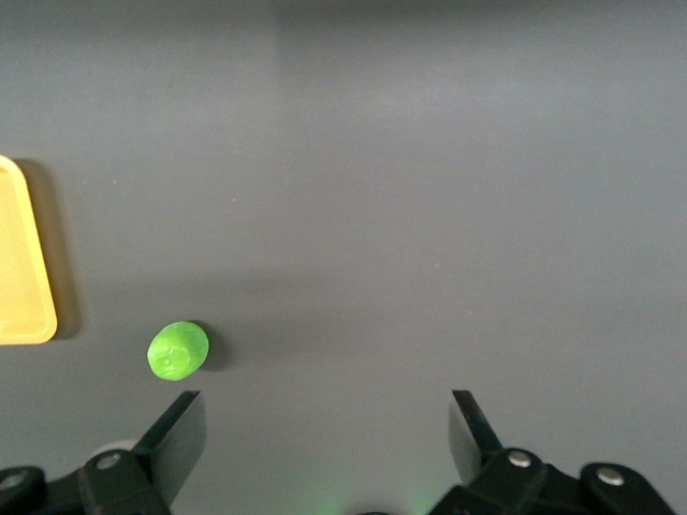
(1) Need the farther of the spot at x=210, y=485 and the small bright green roundish apple at x=177, y=351 from the camera.
Solution: spot at x=210, y=485
(2) Need depth of the spot at x=324, y=464 from the camera. (Unit: mm) No need to be exact.
Solution: 662
(3) Which one is farther, camera-wise: the spot at x=442, y=103 or the spot at x=12, y=379?
Solution: spot at x=12, y=379
(4) Tell me the distance between the small bright green roundish apple at x=177, y=351 and the spot at x=210, y=485. (Unit: mm) No need to be exact.
Solution: 280
(5) Estimate how far from the lens the spot at x=47, y=69 is. (Unit: mm) No need to be exact.
Solution: 530
(6) Please report the distance between the lens and the spot at x=4, y=204. (Unit: mm) No need to be exact.
Solution: 572
